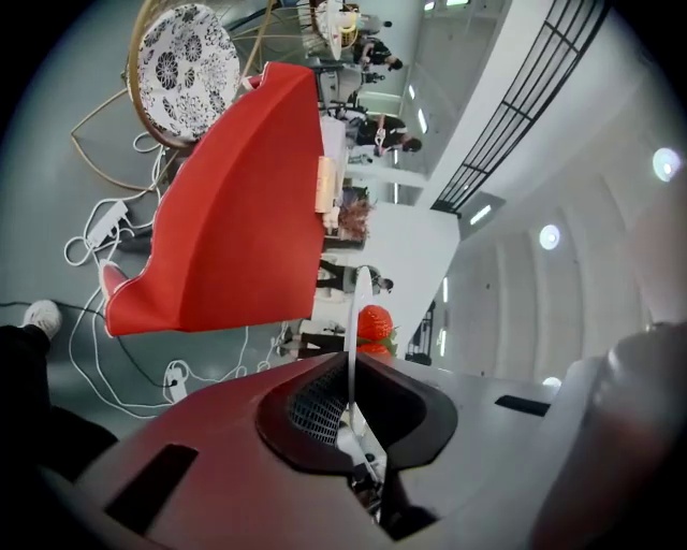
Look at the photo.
- How far is the point at (253, 293) from where the picture was taken?
(1) 29.3 centimeters
(2) 18.2 centimeters
- 1
- In this picture, how far from the camera is the strawberries at pixel (373, 322)?
(1) 31.3 centimeters
(2) 14.0 centimeters
(3) 20.9 centimeters
- 2
- how far away is the red table at pixel (237, 215) from the camera in this shot
(1) 78.5 centimeters
(2) 21.7 centimeters
(3) 41.3 centimeters
- 2
